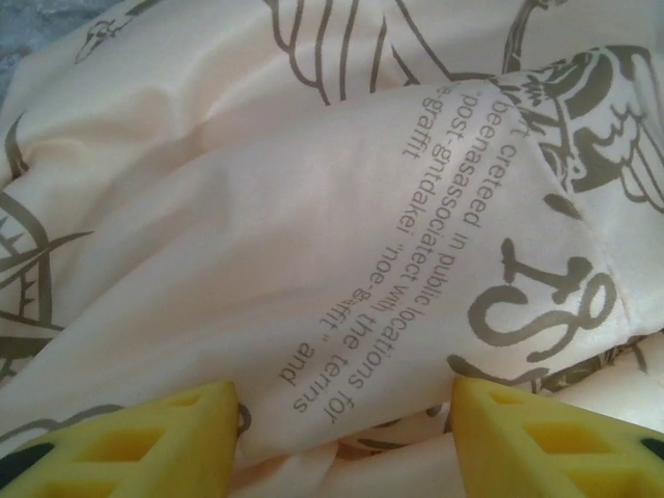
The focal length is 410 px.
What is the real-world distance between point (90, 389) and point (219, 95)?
0.09 metres

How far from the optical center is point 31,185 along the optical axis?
0.366 ft

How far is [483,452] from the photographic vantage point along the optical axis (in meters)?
0.07

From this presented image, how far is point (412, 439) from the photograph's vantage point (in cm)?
10.0

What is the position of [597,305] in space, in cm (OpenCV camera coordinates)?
(6.0, 1.3, 9.2)

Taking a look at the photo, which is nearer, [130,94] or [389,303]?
[389,303]

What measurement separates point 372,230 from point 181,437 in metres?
0.06

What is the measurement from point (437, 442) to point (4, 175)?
0.452 feet

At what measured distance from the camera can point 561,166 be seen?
0.10m

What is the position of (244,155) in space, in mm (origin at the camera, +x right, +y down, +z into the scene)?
(-24, -24, 104)

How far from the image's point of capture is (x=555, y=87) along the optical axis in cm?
10.4

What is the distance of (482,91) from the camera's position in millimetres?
101

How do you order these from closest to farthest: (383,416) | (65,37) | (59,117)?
1. (383,416)
2. (59,117)
3. (65,37)

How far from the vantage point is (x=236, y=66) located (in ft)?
0.41

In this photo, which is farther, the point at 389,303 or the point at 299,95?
the point at 299,95

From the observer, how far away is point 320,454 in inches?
3.83

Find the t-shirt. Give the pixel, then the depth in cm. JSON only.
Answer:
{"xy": [312, 208], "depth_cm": 10.0}
